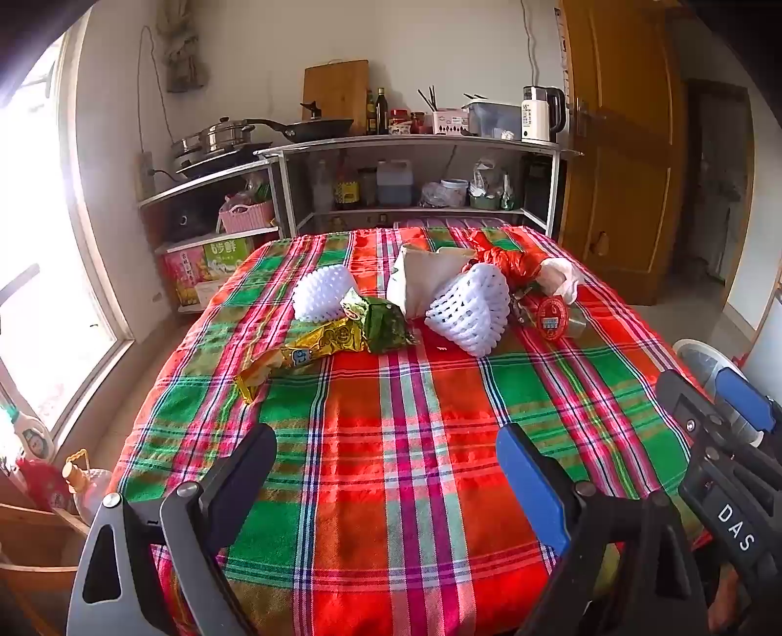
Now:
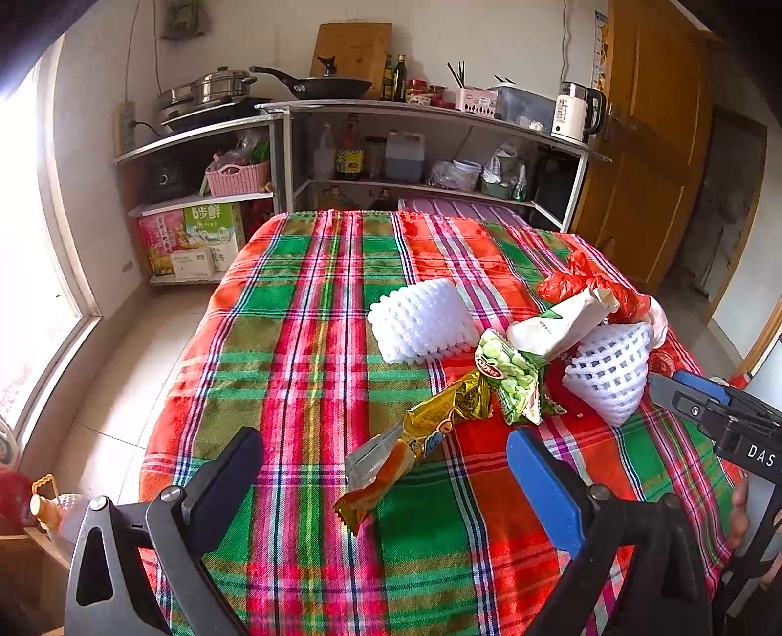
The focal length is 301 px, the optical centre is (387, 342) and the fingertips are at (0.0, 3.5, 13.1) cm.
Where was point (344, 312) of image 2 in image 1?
[289, 299]
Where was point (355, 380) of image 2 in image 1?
[279, 333]
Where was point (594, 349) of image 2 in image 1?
[444, 293]
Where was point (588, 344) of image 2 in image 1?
[440, 291]
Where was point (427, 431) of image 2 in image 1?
[300, 347]
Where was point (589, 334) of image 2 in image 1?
[441, 283]
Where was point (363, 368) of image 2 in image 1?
[287, 327]
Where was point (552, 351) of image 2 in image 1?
[408, 298]
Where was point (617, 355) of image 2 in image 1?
[457, 295]
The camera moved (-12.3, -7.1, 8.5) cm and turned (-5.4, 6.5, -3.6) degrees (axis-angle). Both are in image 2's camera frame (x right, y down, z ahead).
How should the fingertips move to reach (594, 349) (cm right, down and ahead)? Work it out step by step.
In image 1: (444, 293)
Lens distortion: too large to triangulate
Estimated depth ~ 17.7 cm
Right of the camera ~ 14.6 cm
Down from the camera ~ 0.5 cm
From the fingertips = (right, down, depth) - fingertips = (14.6, 0.5, 17.7) - (0.0, 3.5, 13.1) = (14.6, -3.0, 4.6) cm
Between the fingers? no
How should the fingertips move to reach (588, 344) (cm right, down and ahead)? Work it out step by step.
In image 1: (440, 291)
Lens distortion: too large to triangulate
Estimated depth ~ 18.1 cm
Right of the camera ~ 14.3 cm
Down from the camera ~ 0.2 cm
From the fingertips = (right, down, depth) - fingertips = (14.3, 0.2, 18.1) - (0.0, 3.5, 13.1) = (14.3, -3.3, 5.0) cm
Between the fingers? no
